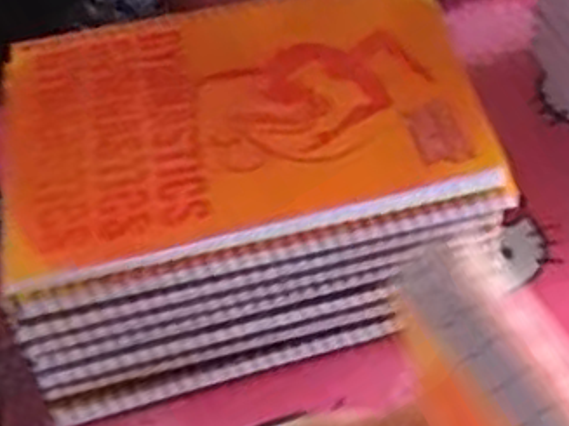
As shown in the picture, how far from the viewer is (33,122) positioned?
50.5cm

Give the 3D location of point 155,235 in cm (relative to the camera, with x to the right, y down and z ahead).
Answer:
(-4.9, 0.8, 43.6)

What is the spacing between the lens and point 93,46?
1.718 ft

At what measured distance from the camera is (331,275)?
17.71 inches

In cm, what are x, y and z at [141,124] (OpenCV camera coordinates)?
(-6.1, -3.9, 48.0)

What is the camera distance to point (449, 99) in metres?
0.462

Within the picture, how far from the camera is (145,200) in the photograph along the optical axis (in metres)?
0.448

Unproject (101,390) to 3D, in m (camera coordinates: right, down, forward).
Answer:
(-0.074, 0.073, 0.479)

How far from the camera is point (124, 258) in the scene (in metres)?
0.433

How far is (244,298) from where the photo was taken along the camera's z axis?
453 mm

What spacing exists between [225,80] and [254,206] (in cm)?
7.4

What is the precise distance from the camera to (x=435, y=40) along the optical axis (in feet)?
1.589

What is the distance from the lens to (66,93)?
0.510m
